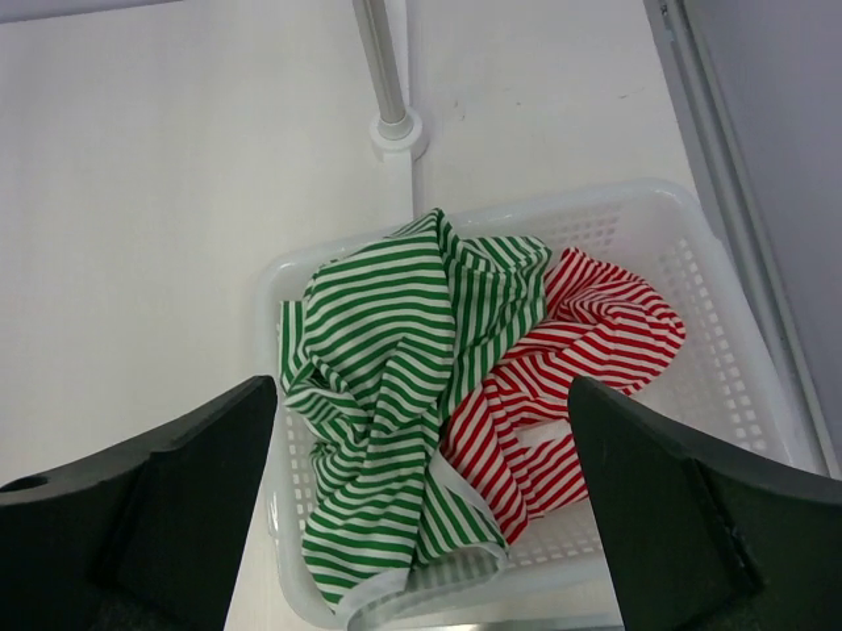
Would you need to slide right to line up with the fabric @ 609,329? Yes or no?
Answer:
yes
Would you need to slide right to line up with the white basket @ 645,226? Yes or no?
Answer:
yes
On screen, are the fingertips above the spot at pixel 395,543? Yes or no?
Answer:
Yes.
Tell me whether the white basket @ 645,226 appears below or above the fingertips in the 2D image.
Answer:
In the 2D image, the white basket @ 645,226 is above the fingertips.
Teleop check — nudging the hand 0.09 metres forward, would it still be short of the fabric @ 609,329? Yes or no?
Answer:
yes
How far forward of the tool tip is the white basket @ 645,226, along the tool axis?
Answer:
The white basket @ 645,226: 24.5 centimetres.
